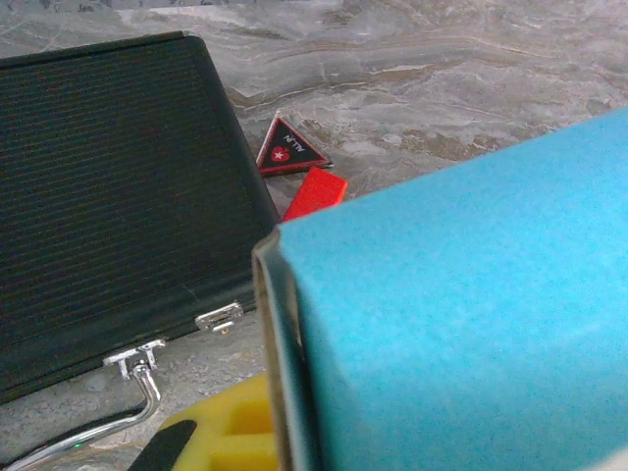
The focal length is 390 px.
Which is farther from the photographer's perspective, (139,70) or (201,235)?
(139,70)

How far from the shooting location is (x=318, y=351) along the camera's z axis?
0.06 meters

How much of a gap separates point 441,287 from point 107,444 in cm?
24.6

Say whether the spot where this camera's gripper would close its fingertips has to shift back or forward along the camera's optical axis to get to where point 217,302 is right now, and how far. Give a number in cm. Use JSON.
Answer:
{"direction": "forward", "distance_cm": 11.7}

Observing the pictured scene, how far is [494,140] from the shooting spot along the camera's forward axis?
365 mm

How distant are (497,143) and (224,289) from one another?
0.29m

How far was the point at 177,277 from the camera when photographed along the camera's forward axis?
0.21 metres

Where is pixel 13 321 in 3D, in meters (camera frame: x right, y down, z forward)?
(-0.149, 0.042, 0.186)

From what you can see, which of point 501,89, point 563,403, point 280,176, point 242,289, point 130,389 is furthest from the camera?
point 501,89

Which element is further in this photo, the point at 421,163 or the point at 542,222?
the point at 421,163

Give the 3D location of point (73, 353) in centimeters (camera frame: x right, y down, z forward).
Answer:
(-12.3, 5.9, 19.0)

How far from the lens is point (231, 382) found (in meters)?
0.25

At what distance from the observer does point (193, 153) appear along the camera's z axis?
23.7 cm

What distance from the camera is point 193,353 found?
9.89 inches

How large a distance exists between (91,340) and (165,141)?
12.1 centimetres

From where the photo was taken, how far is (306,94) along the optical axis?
1.168 ft

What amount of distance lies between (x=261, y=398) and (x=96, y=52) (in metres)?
0.28

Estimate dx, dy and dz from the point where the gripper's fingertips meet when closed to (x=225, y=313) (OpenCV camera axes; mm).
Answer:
(-55, 9, 127)

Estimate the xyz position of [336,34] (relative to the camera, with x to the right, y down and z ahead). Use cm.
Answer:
(1.8, -20.7, 39.4)

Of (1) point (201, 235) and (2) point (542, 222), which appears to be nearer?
(2) point (542, 222)

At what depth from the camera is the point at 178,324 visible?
0.683 ft

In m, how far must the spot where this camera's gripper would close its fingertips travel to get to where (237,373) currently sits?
0.17

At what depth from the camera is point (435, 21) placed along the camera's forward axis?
1.399 ft

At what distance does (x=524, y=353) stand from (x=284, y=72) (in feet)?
1.18

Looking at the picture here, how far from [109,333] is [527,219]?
0.650ft

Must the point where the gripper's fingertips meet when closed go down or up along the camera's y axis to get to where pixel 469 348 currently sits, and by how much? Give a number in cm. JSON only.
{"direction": "up", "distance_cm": 1.9}

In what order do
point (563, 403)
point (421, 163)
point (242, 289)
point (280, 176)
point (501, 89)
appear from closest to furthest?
point (563, 403) < point (242, 289) < point (280, 176) < point (421, 163) < point (501, 89)
